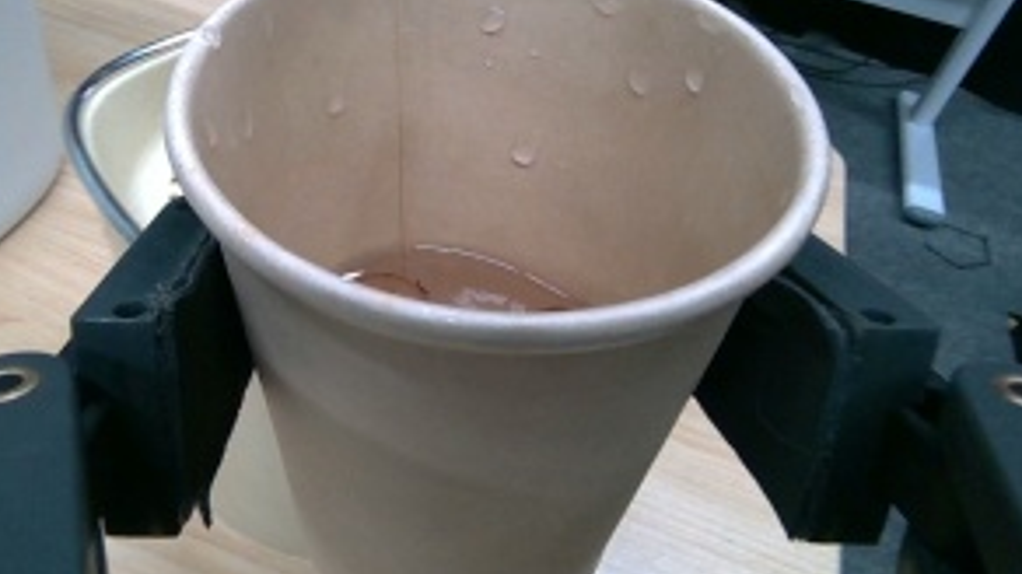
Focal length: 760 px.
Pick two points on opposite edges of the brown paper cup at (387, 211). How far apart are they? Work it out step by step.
Physical size ≈ 6.1 cm
Endpoints: (174, 75), (684, 401)
Size in the image = sqrt((684 - 174)^2 + (401 - 75)^2) = 605 px
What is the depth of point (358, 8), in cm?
10.5
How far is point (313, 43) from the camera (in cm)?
10.1
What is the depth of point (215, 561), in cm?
24.8
